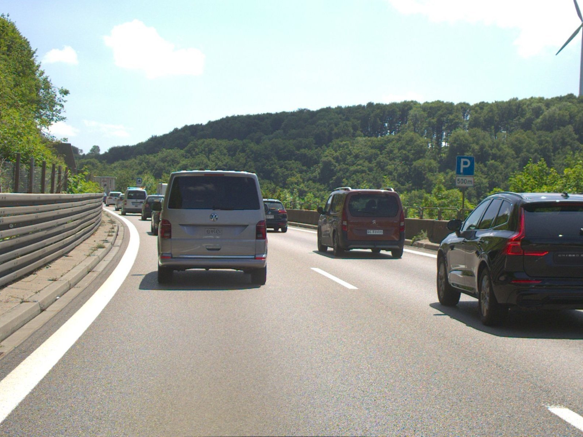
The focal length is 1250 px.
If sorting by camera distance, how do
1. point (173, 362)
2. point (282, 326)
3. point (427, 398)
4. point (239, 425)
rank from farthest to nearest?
point (282, 326) > point (173, 362) > point (427, 398) > point (239, 425)

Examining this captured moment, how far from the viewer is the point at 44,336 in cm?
1335

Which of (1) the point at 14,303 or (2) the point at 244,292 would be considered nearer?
(1) the point at 14,303

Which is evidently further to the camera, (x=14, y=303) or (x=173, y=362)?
(x=14, y=303)

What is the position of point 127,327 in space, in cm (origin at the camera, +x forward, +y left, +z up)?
(1426, 187, -124)

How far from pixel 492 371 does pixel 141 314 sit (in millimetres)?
6022

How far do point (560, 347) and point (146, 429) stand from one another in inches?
249

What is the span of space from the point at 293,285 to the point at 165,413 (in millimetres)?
12722

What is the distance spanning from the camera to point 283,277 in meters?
23.3

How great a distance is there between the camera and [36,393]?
31.3 ft

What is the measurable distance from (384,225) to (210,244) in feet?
39.9

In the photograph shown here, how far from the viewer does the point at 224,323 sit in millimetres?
14858

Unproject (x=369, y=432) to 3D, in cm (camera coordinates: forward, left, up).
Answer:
(816, -51, -139)

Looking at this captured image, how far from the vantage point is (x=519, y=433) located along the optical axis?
320 inches

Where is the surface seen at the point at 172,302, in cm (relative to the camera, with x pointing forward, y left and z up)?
(1775, 169, -119)

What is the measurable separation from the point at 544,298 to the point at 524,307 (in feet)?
0.83

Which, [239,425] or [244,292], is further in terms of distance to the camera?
[244,292]

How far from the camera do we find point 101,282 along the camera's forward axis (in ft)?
70.3

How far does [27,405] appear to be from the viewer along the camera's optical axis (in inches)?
357

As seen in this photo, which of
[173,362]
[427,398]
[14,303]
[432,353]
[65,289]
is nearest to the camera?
[427,398]

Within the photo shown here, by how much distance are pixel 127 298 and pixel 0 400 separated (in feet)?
29.9

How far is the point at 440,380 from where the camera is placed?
34.7ft

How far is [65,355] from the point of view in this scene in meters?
11.8
